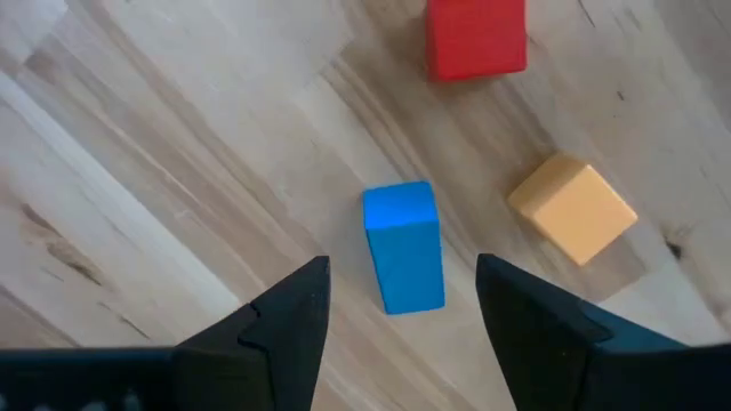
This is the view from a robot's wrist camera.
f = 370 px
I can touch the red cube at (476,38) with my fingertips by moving 1.0 inches to the right, 2.6 inches up and 1.7 inches forward.
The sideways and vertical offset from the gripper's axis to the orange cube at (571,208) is 2.6 inches to the right and 0.3 inches up.
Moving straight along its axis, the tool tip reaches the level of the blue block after 1.7 inches.
